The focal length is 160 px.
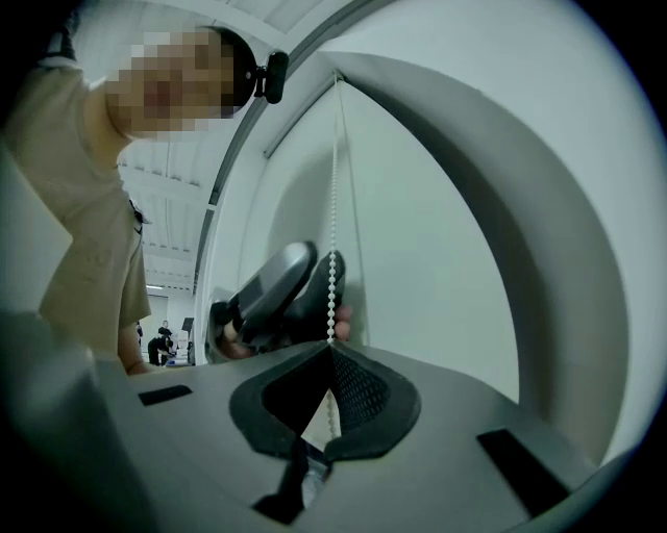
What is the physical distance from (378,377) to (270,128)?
4.710ft

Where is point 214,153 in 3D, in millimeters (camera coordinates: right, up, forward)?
(-1088, 1003, 1068)

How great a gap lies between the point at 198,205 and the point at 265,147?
4.013ft

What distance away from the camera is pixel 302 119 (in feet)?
2.680

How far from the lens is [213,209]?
1617 millimetres

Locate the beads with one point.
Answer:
[331, 282]

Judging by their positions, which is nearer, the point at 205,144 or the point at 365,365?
the point at 365,365

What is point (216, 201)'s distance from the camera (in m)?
1.576

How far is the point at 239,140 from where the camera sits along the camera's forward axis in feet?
3.403

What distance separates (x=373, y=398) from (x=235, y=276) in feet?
2.477

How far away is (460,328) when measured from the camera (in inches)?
5.32

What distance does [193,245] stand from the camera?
211.6cm

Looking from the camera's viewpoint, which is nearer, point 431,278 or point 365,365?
point 365,365

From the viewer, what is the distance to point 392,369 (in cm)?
6.7

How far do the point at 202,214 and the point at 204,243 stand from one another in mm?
692

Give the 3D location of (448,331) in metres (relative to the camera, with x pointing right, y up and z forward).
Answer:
(0.127, -0.076, 0.143)

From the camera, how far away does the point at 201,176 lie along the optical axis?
4.035 ft
